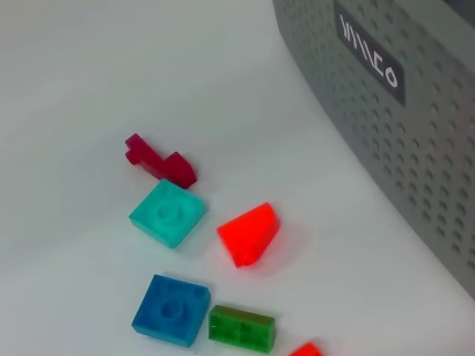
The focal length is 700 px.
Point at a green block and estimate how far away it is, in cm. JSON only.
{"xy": [233, 326], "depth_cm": 34.6}
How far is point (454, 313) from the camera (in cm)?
32.8
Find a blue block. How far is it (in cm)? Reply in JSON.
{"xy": [173, 309], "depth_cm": 36.1}
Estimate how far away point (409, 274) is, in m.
0.345
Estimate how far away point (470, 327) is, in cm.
32.2
